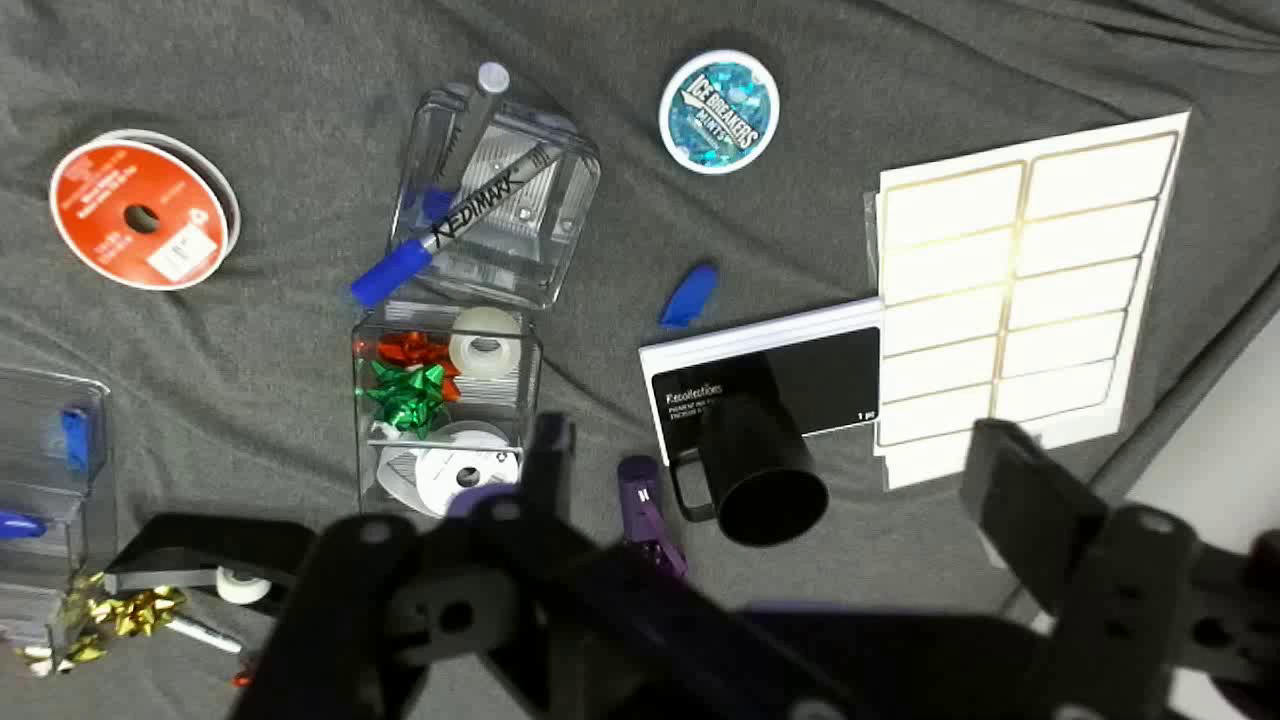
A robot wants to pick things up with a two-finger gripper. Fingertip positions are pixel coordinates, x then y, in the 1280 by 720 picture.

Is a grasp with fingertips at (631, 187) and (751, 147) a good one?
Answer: No

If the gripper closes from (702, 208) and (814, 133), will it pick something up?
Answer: No

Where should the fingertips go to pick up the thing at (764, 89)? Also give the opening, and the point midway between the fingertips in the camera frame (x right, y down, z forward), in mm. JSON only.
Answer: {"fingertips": [[660, 151], [774, 65]], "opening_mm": 90, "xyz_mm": [50, -167, 481]}

